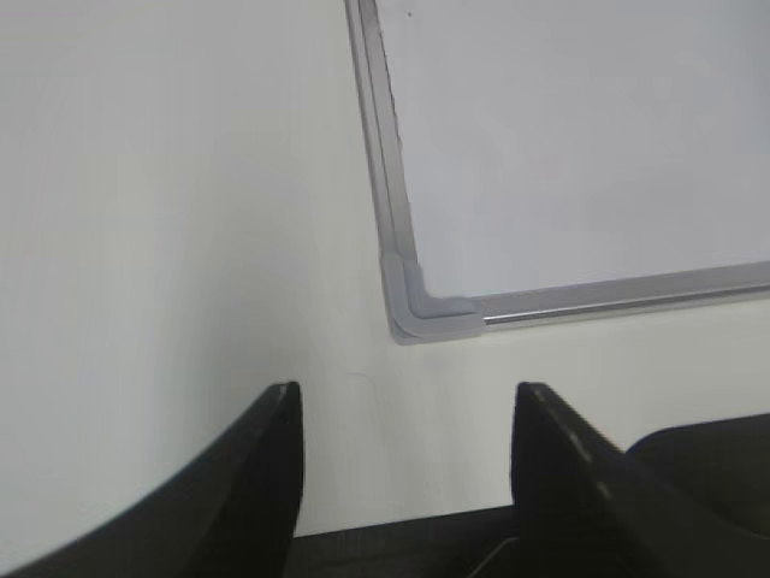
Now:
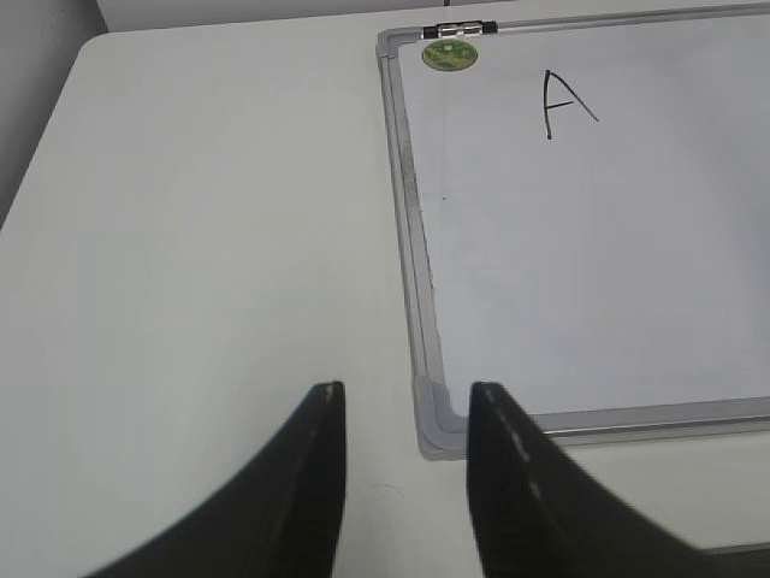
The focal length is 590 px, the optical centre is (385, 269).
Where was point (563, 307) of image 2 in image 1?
[554, 159]
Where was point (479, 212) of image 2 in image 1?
[455, 33]
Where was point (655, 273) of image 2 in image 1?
[663, 111]
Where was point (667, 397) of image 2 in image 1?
[665, 264]
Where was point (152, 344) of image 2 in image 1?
[62, 223]
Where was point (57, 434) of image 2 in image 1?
out of view
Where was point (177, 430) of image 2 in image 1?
[109, 327]
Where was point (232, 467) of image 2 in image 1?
[180, 367]
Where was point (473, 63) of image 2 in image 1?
out of view
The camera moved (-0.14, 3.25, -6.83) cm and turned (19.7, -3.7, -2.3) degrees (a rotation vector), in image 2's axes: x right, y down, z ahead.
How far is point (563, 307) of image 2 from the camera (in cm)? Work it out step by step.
In image 1: (554, 159)
Lens distortion: small
Corrected for the turn = (554, 159) rotated by (-19.7, 3.7, 2.3) degrees = (596, 372)
Shift in y = 372 - 307 = 65 px
Pixels from centre = 372 - 269 = 103 px
Depth = (focal length × move down - pixels from centre × move ahead) / shift = (590 × 3.25 - 103 × (-6.83)) / 65 = (1917.5 - (-703.49)) / 65 = 2620.99 / 65 = 40.3 cm
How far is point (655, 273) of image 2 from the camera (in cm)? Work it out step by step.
In image 1: (663, 111)
Lens distortion: small
Corrected for the turn = (663, 111) rotated by (-19.7, 3.7, 2.3) degrees = (705, 328)
Shift in y = 328 - 273 = 55 px
Pixels from centre = 328 - 269 = 59 px
Depth = (focal length × move down - pixels from centre × move ahead) / shift = (590 × 3.25 - 59 × (-6.83)) / 55 = (1917.5 - (-402.97)) / 55 = 2320.47 / 55 = 42.2 cm
